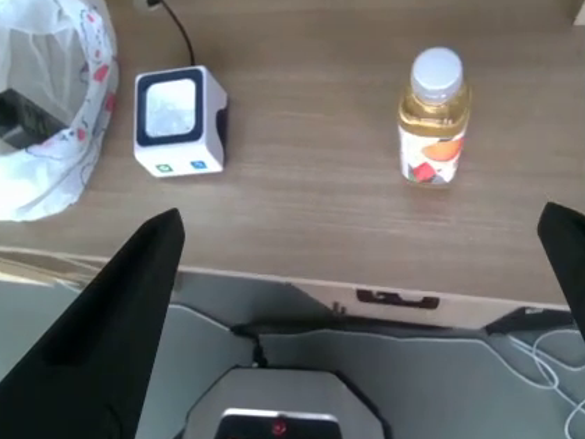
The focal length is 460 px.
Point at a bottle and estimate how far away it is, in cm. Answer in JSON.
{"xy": [438, 95], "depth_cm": 34.5}
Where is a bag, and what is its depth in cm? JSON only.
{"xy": [25, 43], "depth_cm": 65.8}
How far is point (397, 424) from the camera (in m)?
1.141
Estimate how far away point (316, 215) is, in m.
0.531
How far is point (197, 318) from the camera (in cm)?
128.0
